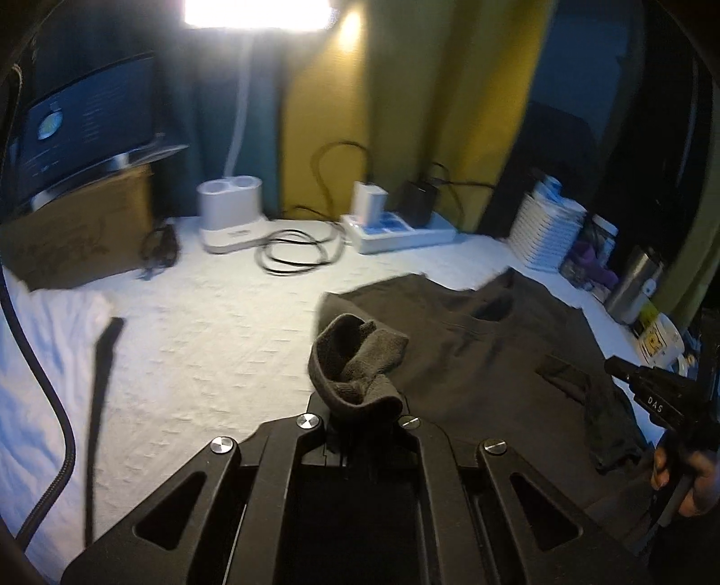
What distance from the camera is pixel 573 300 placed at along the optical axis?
0.40 m

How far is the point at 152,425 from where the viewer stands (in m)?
0.17

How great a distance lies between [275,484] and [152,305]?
0.30m

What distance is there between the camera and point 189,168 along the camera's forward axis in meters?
0.32

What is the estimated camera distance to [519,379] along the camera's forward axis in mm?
260

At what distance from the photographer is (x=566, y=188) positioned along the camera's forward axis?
0.46 m

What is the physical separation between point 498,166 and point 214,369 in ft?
1.57

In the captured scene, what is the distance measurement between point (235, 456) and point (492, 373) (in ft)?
0.87

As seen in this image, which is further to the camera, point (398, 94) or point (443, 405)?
point (398, 94)

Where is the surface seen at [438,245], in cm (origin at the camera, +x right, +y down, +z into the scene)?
(13.5, -8.9, 44.8)

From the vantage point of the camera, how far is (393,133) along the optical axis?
35.2 centimetres

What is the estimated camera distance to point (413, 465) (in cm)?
6.7

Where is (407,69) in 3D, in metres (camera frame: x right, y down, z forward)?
(0.066, -0.310, 0.277)

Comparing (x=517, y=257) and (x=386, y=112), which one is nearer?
(x=386, y=112)

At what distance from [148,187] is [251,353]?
0.27 m

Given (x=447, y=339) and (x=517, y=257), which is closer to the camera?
(x=447, y=339)

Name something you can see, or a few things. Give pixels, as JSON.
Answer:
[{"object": "bunched sleeve", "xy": [355, 355]}, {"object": "brown cardboard box", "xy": [76, 243]}]

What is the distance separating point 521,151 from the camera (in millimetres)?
407
